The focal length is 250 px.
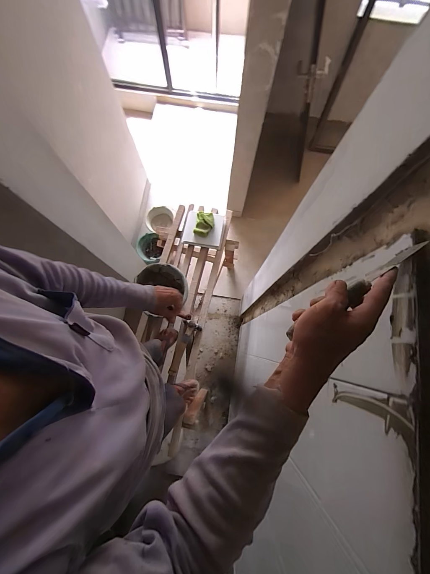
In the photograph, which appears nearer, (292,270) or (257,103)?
(292,270)

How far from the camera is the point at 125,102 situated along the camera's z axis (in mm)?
2266

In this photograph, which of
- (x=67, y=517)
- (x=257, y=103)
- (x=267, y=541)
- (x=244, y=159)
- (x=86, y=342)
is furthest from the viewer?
(x=244, y=159)

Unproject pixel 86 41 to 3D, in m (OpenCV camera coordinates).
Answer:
(-0.545, -1.038, 1.047)

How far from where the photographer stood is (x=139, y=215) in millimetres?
2060

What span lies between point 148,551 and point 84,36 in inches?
62.51

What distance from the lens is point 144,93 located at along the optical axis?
2245 mm

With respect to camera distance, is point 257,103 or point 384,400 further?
point 257,103

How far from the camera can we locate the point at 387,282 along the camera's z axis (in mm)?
263

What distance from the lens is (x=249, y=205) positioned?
225.6 centimetres

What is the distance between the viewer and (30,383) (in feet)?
0.673

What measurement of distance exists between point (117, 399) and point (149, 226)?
6.092ft

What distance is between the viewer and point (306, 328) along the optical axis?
242 mm

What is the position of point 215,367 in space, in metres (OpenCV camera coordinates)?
(0.002, 0.658, 2.025)

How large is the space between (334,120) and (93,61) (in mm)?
1988

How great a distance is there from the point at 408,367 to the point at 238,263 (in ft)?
6.187

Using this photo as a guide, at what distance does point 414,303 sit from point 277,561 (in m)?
0.670

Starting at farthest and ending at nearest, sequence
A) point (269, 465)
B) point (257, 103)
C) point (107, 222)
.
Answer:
1. point (257, 103)
2. point (107, 222)
3. point (269, 465)

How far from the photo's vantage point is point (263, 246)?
6.562 feet

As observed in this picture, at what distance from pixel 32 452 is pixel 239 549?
0.201m

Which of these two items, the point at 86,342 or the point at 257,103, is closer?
the point at 86,342

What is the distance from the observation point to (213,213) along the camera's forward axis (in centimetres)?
139.2

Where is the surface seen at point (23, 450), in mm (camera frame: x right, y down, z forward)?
(-140, 119, 181)
